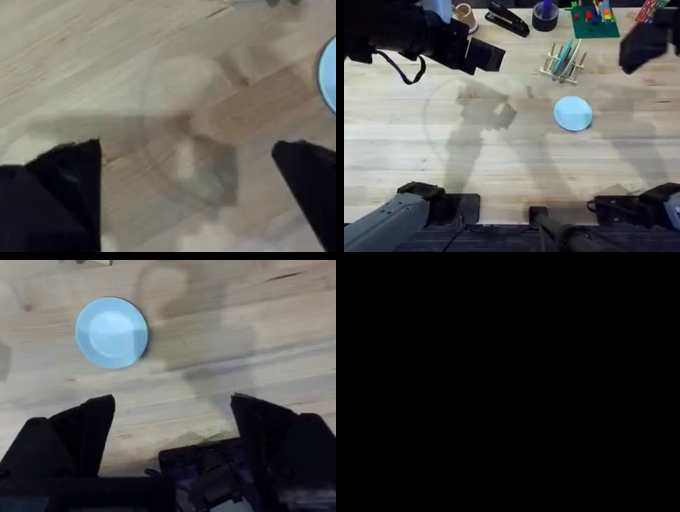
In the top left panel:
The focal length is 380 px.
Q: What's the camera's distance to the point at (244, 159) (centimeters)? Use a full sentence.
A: The distance between the lens and the point at (244, 159) is 43.7 cm.
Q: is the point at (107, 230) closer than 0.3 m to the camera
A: no
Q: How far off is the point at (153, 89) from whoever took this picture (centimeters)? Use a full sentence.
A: In this image, the depth of the point at (153, 89) is roughly 42.6 cm.
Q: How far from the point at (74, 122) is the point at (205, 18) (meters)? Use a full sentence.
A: In the real scene, the point at (205, 18) and the point at (74, 122) are separated by 0.189 m, point to point.
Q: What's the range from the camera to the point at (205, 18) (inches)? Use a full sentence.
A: In this image, the depth of the point at (205, 18) is roughly 17.5 in.
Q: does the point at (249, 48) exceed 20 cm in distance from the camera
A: yes
